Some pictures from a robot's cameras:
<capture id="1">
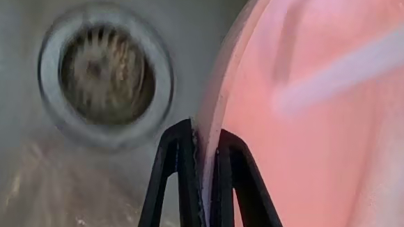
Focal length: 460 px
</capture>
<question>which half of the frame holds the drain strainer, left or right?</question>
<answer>left</answer>
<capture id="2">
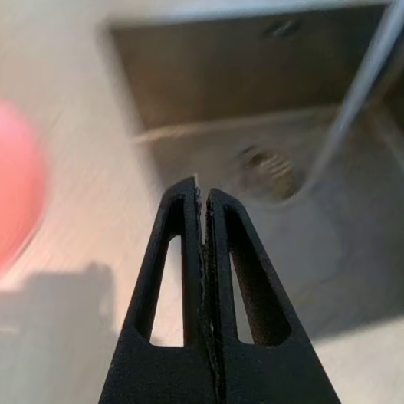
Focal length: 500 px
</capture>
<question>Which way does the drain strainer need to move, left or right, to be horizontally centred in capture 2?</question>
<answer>left</answer>
